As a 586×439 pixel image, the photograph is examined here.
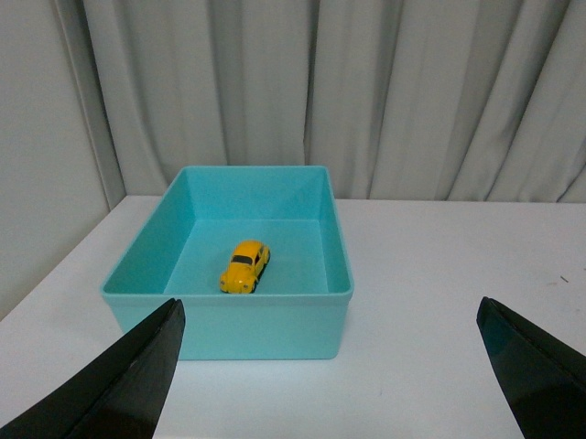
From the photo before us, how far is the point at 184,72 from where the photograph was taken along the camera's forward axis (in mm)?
520

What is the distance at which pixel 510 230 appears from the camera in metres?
0.66

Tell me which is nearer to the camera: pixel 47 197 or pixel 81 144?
pixel 47 197

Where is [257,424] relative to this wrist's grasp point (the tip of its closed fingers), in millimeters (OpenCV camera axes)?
(-40, 158, 224)

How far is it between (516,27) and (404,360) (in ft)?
1.54

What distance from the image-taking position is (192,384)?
14.20 inches

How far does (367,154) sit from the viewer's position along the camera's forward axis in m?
0.60

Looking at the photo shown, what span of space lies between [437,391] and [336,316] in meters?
0.13

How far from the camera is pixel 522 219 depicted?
2.182ft

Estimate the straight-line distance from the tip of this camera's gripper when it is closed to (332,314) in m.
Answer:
0.24

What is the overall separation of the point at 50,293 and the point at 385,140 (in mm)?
530

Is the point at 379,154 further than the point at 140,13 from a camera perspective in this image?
Yes

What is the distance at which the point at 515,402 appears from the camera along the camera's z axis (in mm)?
86

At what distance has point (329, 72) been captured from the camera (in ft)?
1.73

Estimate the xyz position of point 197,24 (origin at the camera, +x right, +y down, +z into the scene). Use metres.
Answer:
(-0.131, -0.275, 0.497)

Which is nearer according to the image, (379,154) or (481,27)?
(481,27)

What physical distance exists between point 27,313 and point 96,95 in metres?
0.32

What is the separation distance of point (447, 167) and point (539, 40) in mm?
212

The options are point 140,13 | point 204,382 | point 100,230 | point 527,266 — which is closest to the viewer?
point 204,382

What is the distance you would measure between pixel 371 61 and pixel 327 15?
89mm

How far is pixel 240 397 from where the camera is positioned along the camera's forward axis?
0.35 meters

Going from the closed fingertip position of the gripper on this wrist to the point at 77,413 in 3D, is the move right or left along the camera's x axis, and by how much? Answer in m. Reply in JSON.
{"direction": "left", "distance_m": 0.045}

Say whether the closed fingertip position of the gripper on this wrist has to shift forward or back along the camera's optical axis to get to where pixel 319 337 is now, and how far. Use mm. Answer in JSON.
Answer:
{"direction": "forward", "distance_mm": 252}

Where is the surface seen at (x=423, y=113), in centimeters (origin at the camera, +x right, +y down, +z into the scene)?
(19.9, -16.9, 55.2)

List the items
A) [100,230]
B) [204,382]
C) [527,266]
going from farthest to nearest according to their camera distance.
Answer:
[100,230] > [527,266] > [204,382]

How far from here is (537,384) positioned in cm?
7.9

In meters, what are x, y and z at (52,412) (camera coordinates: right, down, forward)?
(-0.041, 0.032, 0.061)
